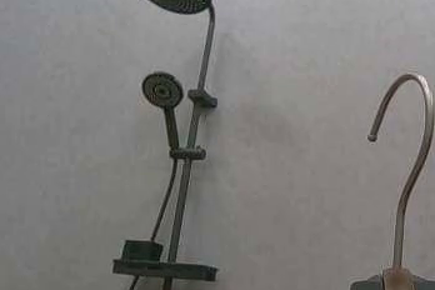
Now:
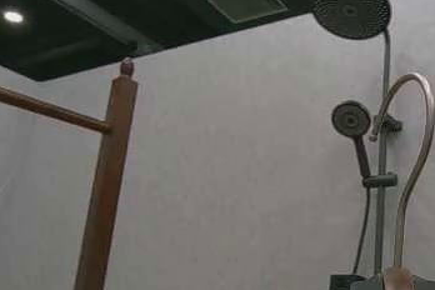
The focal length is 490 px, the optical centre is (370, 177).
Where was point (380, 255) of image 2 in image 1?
[180, 224]
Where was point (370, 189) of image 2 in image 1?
[177, 160]
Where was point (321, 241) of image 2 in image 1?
[121, 207]
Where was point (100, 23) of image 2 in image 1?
out of view
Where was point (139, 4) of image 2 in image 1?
out of view
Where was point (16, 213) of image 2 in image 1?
out of view
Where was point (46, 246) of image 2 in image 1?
out of view
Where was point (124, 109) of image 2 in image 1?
out of view
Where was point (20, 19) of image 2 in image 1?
out of view
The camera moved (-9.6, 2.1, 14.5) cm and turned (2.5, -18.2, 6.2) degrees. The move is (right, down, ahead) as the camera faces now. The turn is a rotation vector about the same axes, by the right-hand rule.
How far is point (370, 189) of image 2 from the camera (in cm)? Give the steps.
In image 1: (177, 160)
Lens distortion: small
Without the rotation = (177, 160) rotated by (-2.5, 18.2, -6.2) degrees = (342, 193)
Shift in x = 342 − 370 = -28 px
Pixels from centre = 342 − 370 = -28 px
Depth = (focal length × move right − pixels from centre × move ahead) / shift = (490 × (-9.6) − (-28) × 14.5) / (-28) = (-4704 − (-406)) / (-28) = -4298 / (-28) = 153.5 cm
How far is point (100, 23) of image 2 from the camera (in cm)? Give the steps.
In image 1: out of view, so can't triangulate
Depth by eye ≈ 429.1 cm
